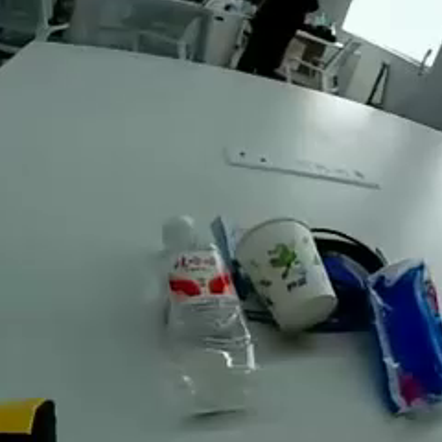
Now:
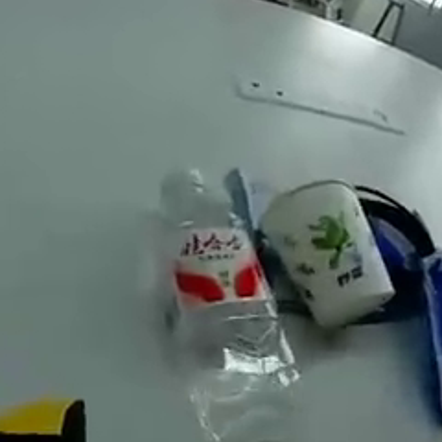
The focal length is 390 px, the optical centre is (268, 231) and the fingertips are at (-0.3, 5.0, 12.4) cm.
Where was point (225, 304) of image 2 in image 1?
[203, 301]
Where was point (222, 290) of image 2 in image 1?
[200, 289]
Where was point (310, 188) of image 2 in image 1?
[269, 224]
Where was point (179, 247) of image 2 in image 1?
[172, 264]
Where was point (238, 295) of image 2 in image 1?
[211, 292]
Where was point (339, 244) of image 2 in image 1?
[289, 262]
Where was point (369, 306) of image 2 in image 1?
[320, 313]
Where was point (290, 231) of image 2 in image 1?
[254, 256]
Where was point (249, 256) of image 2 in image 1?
[221, 270]
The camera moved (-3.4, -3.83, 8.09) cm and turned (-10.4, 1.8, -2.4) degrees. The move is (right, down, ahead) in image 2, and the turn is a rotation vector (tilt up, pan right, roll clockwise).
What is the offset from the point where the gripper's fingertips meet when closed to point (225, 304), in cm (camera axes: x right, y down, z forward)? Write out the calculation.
In image 1: (203, 301)
Lens distortion: small
Without the rotation = (203, 301) rotated by (10.4, -1.8, 2.4) degrees = (190, 227)
Disparity in y = 227 - 304 = -77 px
Pixels from centre = 227 - 231 = -4 px
Depth = (focal length * move down - pixels from centre * move ahead) / disparity = (390 * (-3.83) - (-4) * 8.09) / (-77) = (-1493.7 - (-32.36)) / (-77) = -1461.34 / (-77) = 19.0 cm
Right of the camera = (x - centre x) * depth / focal length = (225 - 268) * 19.0 / 390 = -2.1 cm
Down from the camera = (y - centre y) * depth / focal length = (304 - 231) * 19.0 / 390 = 3.6 cm
Offset = (right, down, depth) - fingertips = (-2.1, 3.6, 19.0) - (-0.3, 5.0, 12.4) = (-1.8, -1.4, 6.6) cm
Would closing now pinch that exact spot? no
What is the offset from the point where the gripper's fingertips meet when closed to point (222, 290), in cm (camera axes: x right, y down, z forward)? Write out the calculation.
In image 1: (200, 289)
Lens distortion: small
Without the rotation = (200, 289) rotated by (10.4, -1.8, 2.4) degrees = (187, 215)
Disparity in y = 215 - 290 = -75 px
Pixels from centre = 215 - 231 = -16 px
Depth = (focal length * move down - pixels from centre * move ahead) / disparity = (390 * (-3.83) - (-16) * 8.09) / (-75) = (-1493.7 - (-129.44)) / (-75) = -1364.26 / (-75) = 18.2 cm
Right of the camera = (x - centre x) * depth / focal length = (222 - 268) * 18.2 / 390 = -2.1 cm
Down from the camera = (y - centre y) * depth / focal length = (290 - 231) * 18.2 / 390 = 2.8 cm
Offset = (right, down, depth) - fingertips = (-2.1, 2.8, 18.2) - (-0.3, 5.0, 12.4) = (-1.8, -2.2, 5.8) cm
Would closing now pinch that exact spot? no
